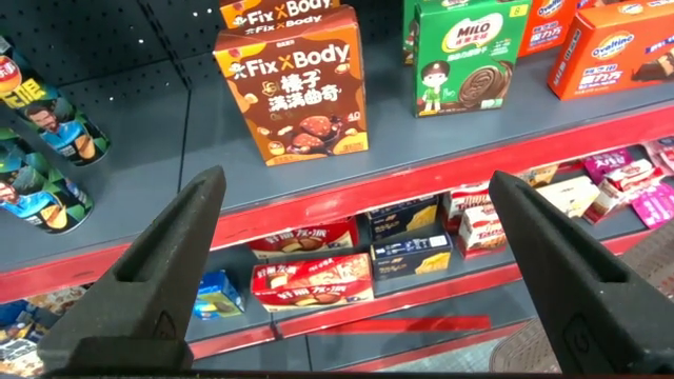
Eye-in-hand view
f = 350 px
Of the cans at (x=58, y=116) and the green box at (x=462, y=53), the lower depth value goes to the green box.
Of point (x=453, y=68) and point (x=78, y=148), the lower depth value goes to point (x=453, y=68).
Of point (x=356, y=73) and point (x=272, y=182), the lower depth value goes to point (x=356, y=73).
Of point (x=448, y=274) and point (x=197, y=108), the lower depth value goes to point (x=197, y=108).
